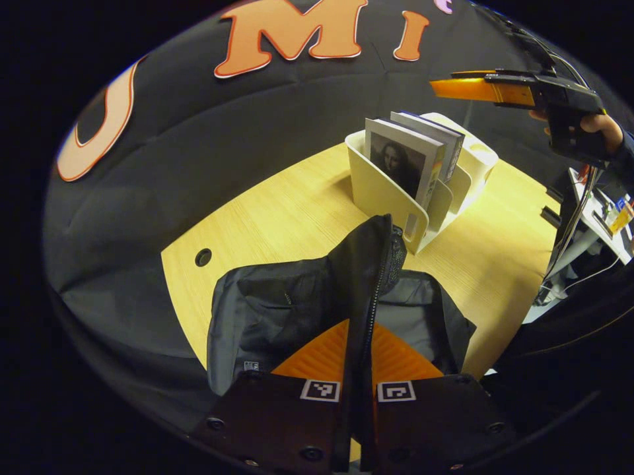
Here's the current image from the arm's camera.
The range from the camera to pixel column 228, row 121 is 415 mm.
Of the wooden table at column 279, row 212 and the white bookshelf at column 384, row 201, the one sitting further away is the wooden table.
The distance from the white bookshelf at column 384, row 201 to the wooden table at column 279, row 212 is 288 mm.
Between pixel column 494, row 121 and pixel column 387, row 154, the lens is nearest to pixel column 387, row 154.
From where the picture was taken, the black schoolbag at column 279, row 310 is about 328 mm away.
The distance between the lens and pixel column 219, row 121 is 400 mm.
